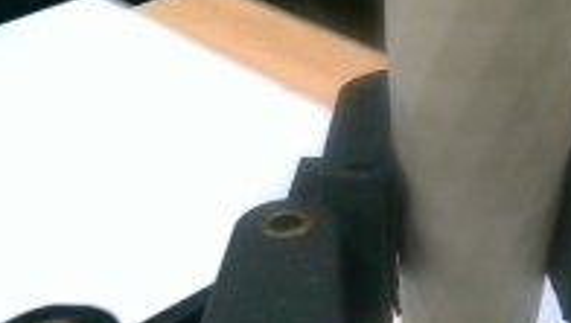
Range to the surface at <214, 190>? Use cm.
Roughly 32.0 centimetres from the viewpoint.
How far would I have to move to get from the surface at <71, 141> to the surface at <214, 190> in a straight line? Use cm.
They're about 8.7 centimetres apart.
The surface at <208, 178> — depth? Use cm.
Its depth is about 32.6 centimetres.
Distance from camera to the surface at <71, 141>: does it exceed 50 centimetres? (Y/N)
N
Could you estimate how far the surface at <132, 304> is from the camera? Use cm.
Close to 26.9 centimetres.
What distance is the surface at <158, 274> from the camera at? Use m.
0.280 metres.
